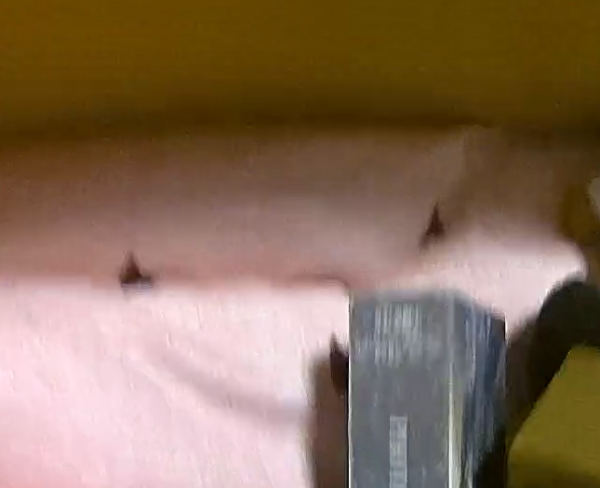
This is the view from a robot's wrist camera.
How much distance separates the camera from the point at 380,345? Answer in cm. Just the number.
15.3
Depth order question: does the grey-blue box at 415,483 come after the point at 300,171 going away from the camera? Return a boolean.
False
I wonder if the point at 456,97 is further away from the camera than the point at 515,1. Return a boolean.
True
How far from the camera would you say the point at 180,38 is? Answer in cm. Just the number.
16.1
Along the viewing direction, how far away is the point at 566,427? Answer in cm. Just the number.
15.2
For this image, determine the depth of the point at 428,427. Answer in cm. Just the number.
14.2
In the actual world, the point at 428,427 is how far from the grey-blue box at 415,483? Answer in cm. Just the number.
1.2
